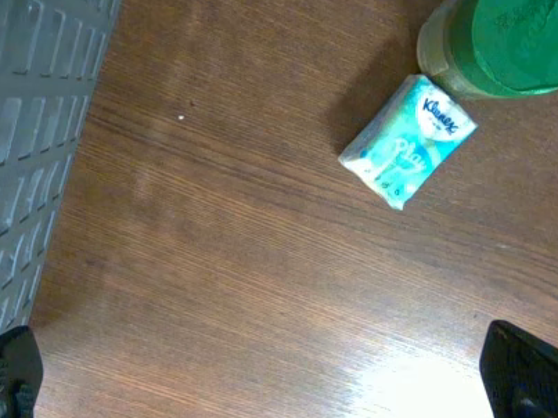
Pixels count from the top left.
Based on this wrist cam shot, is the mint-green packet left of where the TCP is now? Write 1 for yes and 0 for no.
0
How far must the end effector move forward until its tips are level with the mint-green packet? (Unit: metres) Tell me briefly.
0.195 m forward.
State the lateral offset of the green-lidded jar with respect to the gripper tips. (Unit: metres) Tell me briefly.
My estimate is 0.120 m right.
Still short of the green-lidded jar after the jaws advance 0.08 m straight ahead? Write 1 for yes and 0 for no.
1
